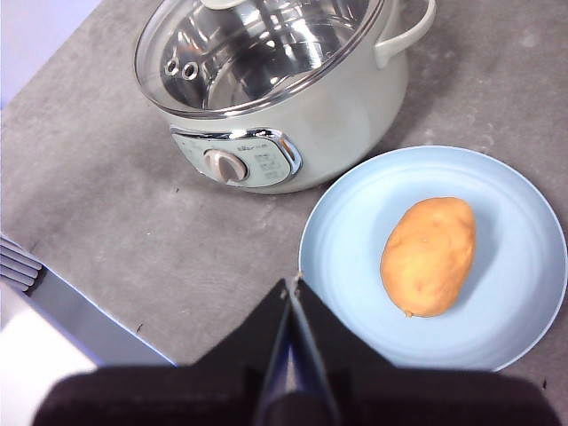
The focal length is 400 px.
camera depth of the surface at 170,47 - 40.9 centimetres.
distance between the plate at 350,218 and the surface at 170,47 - 25.1 centimetres.
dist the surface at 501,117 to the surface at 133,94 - 49.8 centimetres.
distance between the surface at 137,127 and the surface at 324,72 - 35.7 centimetres.
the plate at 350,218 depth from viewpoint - 37.7 centimetres.
